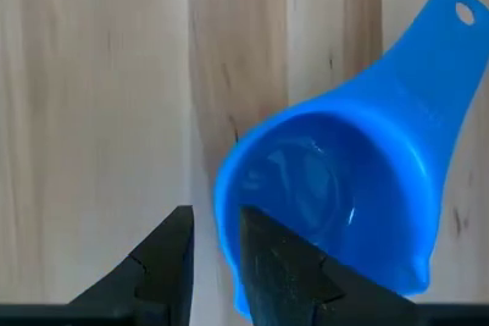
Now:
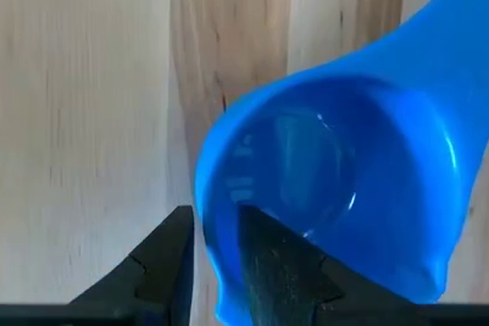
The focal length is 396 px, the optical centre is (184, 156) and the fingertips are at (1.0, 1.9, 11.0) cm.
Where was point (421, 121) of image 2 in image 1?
[394, 142]
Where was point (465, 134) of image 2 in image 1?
[431, 153]
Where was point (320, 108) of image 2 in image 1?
[316, 137]
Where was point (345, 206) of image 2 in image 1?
[345, 221]
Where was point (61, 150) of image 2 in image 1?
[105, 177]
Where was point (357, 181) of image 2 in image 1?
[352, 198]
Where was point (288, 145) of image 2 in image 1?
[292, 170]
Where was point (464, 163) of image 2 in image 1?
[433, 176]
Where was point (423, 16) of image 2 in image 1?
[389, 58]
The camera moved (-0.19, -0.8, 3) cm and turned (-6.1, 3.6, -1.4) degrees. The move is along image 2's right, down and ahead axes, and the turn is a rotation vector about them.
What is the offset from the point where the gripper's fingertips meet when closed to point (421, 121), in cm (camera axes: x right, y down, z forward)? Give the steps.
In image 1: (394, 142)
Lens distortion: small
With the camera's turn undone = (394, 142) rotated by (6.1, -3.6, 1.4) degrees = (366, 105)
Shift in x = 366 − 421 = -55 px
Pixels from centre = 366 − 184 = 182 px
Depth = (focal length × move right − pixels from centre × move ahead) / shift = (396 × (-0.19) − 182 × 3) / (-55) = (-75.24 − 546) / (-55) = -621.24 / (-55) = 11.3 cm
Right of the camera = (x − centre x) × depth / focal length = (421 − 184) × 11.3 / 396 = 6.8 cm
Down from the camera = (y − centre y) × depth / focal length = (121 − 156) × 11.3 / 396 = -1.0 cm
Offset = (right, down, depth) − fingertips = (6.8, -1.0, 11.3) − (1.0, 1.9, 11.0) = (5.8, -2.9, 0.3) cm
Between the fingers? no
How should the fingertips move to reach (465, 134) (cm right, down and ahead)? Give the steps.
In image 1: (431, 153)
Lens distortion: small
With the camera's turn undone = (431, 153) rotated by (6.1, -3.6, 1.4) degrees = (399, 117)
Shift in x = 399 − 465 = -66 px
Pixels from centre = 399 − 184 = 215 px
Depth = (focal length × move right − pixels from centre × move ahead) / shift = (396 × (-0.19) − 215 × 3) / (-66) = (-75.24 − 645) / (-66) = -720.24 / (-66) = 10.9 cm
Right of the camera = (x − centre x) × depth / focal length = (465 − 184) × 10.9 / 396 = 7.7 cm
Down from the camera = (y − centre y) × depth / focal length = (134 − 156) × 10.9 / 396 = -0.6 cm
Offset = (right, down, depth) − fingertips = (7.7, -0.6, 10.9) − (1.0, 1.9, 11.0) = (6.7, -2.5, -0.1) cm
Between the fingers? no
